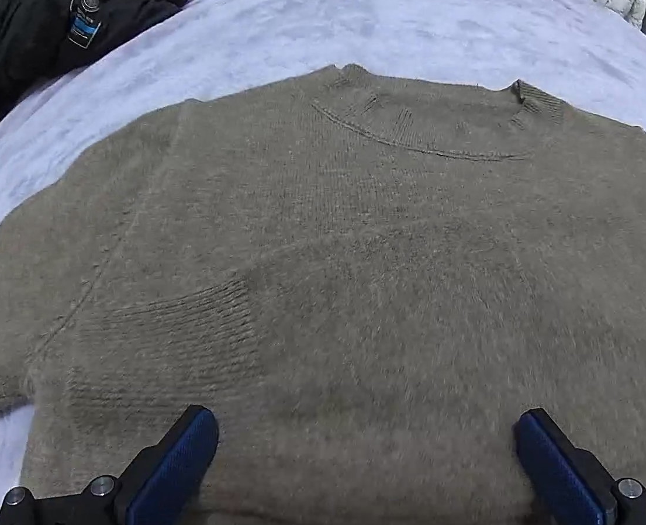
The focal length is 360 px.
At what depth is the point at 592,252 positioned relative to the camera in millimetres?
132

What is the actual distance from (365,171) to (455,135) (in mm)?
60

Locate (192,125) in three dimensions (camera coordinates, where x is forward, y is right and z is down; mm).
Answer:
(192, -78, -81)

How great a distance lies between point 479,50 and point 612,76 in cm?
15.6

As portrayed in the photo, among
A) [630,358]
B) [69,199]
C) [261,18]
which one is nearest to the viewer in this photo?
[630,358]

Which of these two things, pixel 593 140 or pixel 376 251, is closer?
pixel 376 251

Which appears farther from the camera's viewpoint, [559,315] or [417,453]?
[559,315]

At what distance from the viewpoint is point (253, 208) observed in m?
0.15

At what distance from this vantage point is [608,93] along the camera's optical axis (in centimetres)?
22.2

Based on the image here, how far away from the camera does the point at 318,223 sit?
0.15 m

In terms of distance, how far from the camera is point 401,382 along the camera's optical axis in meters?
0.11

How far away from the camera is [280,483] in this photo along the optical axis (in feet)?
0.29

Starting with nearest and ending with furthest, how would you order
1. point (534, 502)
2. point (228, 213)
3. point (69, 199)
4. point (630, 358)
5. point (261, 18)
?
point (534, 502), point (630, 358), point (228, 213), point (69, 199), point (261, 18)

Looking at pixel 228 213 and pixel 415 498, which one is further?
pixel 228 213

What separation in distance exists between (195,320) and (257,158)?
0.293 ft

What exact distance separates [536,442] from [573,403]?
0.03m

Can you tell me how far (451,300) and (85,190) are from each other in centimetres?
20.5

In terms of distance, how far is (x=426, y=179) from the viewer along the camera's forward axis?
16.0 cm

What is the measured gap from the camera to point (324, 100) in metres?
0.20

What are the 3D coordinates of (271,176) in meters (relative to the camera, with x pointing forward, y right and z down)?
(0.166, -0.024, -0.040)

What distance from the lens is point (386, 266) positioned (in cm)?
13.3

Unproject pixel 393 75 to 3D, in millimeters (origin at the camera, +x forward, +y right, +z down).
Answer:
(222, 44, -131)

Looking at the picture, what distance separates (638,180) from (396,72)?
0.582ft
